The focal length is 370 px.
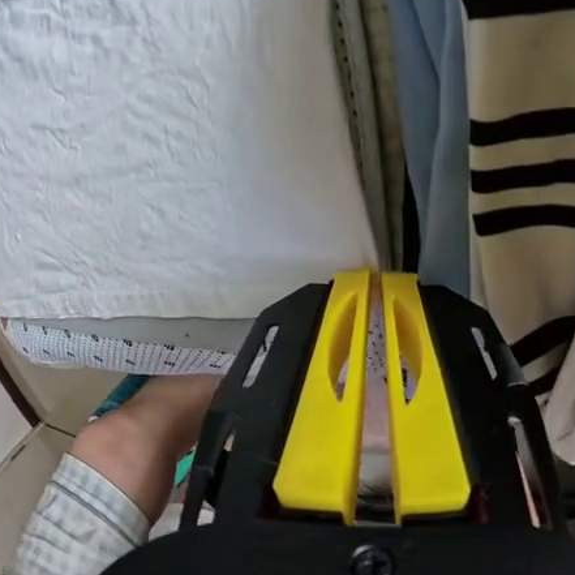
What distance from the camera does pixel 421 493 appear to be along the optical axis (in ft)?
0.184

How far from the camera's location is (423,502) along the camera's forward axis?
55 millimetres

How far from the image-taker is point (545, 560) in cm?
3.6

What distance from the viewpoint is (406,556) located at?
0.141ft

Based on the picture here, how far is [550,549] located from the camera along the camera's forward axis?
0.037 metres

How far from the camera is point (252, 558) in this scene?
0.048 m
